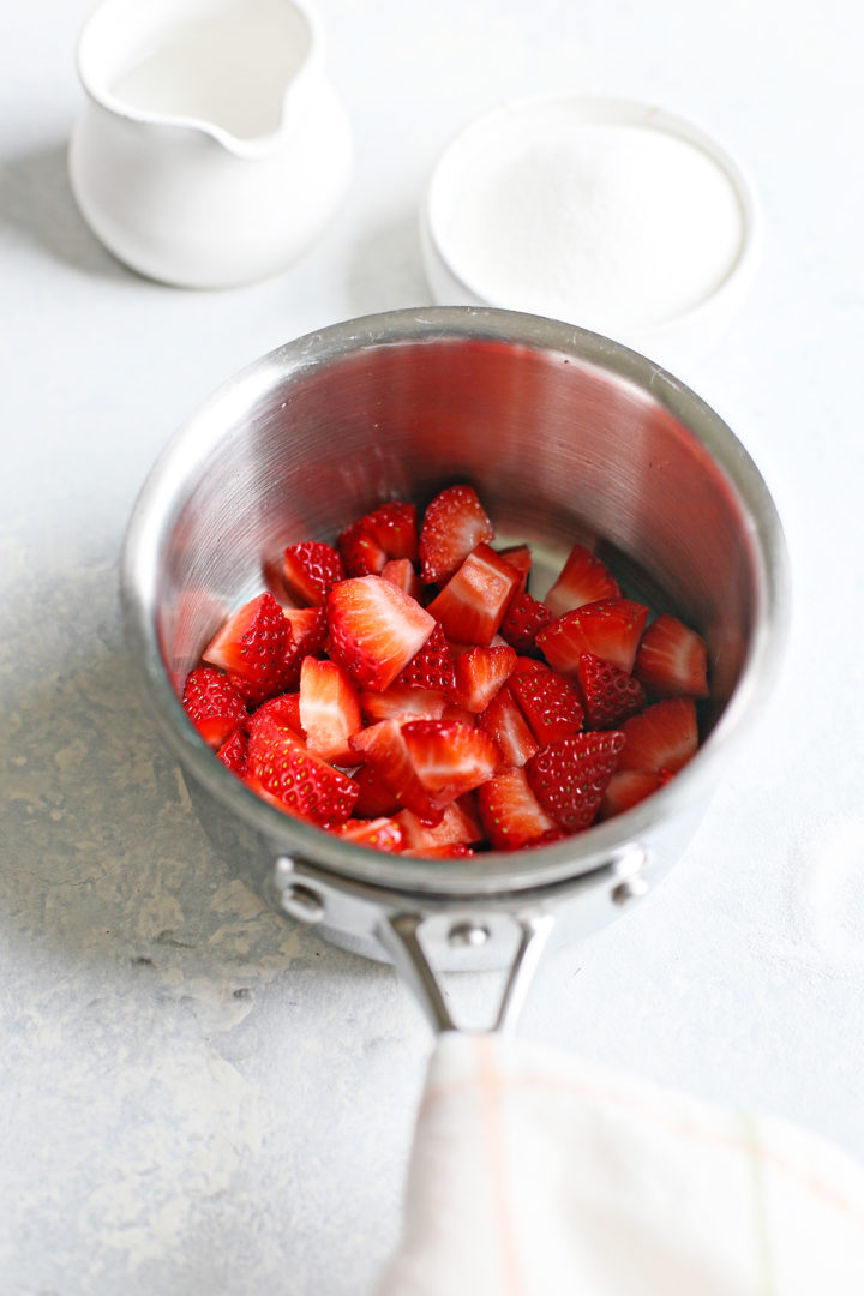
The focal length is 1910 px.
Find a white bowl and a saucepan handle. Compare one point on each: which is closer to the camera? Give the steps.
White bowl: at (543, 223), depth ≈ 55.7 cm
Saucepan handle: at (430, 978), depth ≈ 42.2 cm
Depths: 42.2 < 55.7
Closer: saucepan handle
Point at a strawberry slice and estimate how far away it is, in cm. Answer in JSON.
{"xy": [375, 629], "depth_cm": 48.9}
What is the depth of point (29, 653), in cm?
53.3
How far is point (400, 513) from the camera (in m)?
0.522
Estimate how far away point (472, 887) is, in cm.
40.6
